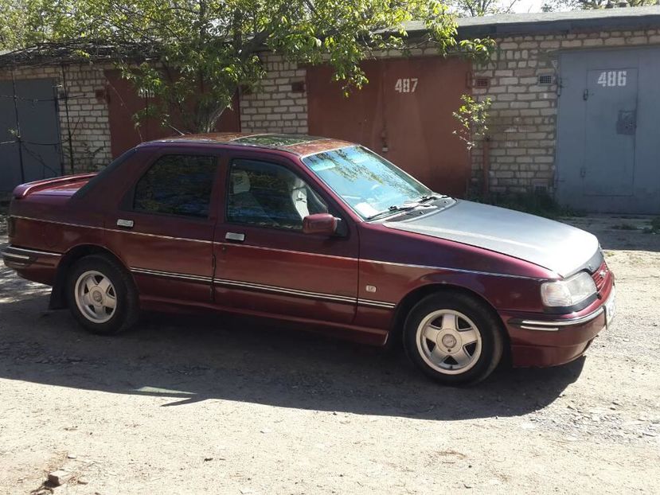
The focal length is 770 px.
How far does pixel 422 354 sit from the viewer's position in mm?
5157

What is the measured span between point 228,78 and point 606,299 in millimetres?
7002

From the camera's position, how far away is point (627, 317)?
22.0 ft

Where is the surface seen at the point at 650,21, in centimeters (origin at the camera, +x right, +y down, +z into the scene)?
(443, -314, 1070)

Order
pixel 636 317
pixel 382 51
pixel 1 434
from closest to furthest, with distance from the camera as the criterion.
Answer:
1. pixel 1 434
2. pixel 636 317
3. pixel 382 51

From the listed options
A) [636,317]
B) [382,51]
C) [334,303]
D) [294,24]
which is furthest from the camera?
[382,51]

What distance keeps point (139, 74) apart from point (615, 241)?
8297 mm

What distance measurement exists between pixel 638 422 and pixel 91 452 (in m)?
3.18

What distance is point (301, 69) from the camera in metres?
13.0

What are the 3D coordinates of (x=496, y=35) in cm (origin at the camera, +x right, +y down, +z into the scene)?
(254, -323, 1174)

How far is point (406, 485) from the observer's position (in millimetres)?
3814

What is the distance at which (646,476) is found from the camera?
12.8 ft

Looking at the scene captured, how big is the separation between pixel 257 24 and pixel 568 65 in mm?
4678

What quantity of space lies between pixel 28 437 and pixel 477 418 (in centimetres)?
265

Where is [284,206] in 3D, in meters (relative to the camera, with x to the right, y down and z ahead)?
(-0.33, -0.30, 5.59)

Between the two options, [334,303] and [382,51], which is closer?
[334,303]

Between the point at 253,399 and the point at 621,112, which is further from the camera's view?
the point at 621,112

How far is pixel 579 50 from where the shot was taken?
449 inches

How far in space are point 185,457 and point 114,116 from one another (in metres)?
11.5

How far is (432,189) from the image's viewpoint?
1260cm

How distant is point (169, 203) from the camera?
6016 mm

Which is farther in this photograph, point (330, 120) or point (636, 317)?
point (330, 120)

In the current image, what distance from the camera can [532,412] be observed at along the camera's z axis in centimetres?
478
